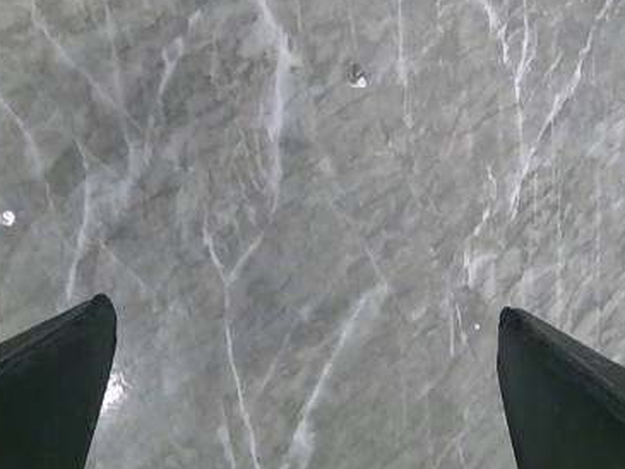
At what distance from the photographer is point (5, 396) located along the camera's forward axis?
0.10m

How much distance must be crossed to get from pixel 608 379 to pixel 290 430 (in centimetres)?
26.8

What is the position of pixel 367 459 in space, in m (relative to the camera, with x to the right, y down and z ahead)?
(0.031, 0.125, 0.369)

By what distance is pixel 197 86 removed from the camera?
0.31 meters

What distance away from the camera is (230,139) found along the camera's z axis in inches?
12.50

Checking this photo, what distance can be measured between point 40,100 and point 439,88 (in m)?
0.20

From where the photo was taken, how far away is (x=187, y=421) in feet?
1.06

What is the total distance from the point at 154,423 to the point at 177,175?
0.12 metres

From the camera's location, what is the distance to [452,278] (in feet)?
1.25

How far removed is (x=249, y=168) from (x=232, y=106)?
0.03 m

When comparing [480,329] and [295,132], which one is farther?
[480,329]

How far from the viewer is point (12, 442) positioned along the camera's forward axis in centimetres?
10.4

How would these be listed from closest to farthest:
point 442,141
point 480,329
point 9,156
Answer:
point 9,156 < point 442,141 < point 480,329

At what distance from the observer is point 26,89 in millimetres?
279

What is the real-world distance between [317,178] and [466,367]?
0.485 feet

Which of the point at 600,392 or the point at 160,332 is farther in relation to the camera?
the point at 160,332

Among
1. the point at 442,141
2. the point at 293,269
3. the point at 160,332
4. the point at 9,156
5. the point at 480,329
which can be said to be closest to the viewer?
the point at 9,156

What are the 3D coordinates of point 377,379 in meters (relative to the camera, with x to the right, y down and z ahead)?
(0.036, 0.079, 0.367)

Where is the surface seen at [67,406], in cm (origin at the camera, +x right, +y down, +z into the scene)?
(-4.5, 3.2, 12.4)

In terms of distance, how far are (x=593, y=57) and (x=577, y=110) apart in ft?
0.11

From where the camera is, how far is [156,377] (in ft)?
1.03

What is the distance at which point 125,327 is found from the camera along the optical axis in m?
0.31

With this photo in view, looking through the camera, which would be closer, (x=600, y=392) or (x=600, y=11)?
(x=600, y=392)
